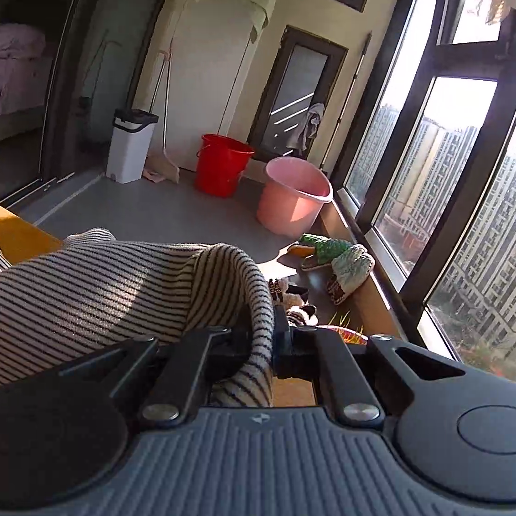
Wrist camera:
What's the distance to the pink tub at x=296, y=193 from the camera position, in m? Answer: 1.792 metres.
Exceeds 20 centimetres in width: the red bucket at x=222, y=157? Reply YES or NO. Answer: YES.
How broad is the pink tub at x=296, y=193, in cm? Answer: 35.4 centimetres.
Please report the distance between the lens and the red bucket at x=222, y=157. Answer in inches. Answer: 78.3 inches.
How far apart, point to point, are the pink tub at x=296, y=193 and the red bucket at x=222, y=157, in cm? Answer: 52.1 centimetres.
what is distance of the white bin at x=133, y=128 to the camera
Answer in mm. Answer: 1686 millimetres.
